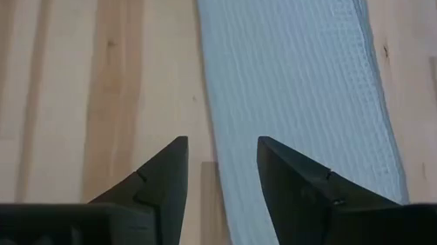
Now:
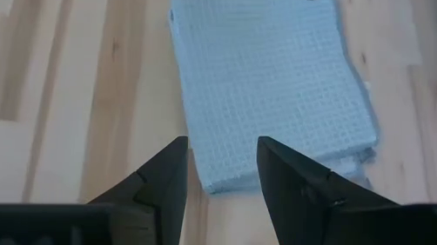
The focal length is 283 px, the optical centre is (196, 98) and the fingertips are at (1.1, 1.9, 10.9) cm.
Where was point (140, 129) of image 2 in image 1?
[146, 133]
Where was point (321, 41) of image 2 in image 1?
[343, 24]
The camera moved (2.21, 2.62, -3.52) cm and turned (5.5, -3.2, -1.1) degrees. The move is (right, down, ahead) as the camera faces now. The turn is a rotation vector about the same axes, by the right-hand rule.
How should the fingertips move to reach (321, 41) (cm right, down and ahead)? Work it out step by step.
Match in image 1: (343, 24)
Lens distortion: small
Without the rotation = (343, 24) rotated by (-5.5, 3.2, 1.1) degrees = (362, 54)
Shift in x = 362 − 321 = 41 px
Pixels from centre = 362 − 196 = 166 px
Depth = (focal length × move right − pixels from centre × move ahead) ÷ shift = (283 × 2.21 − 166 × (-3.52)) ÷ 41 = (625.43 − (-584.32)) ÷ 41 = 1209.75 ÷ 41 = 29.5 cm
Right of the camera ≈ 13.2 cm
Down from the camera ≈ -6.0 cm
Offset = (right, down, depth) − fingertips = (13.2, -6.0, 29.5) − (1.1, 1.9, 10.9) = (12.1, -7.9, 18.6) cm
Would closing now pinch that exact spot? no
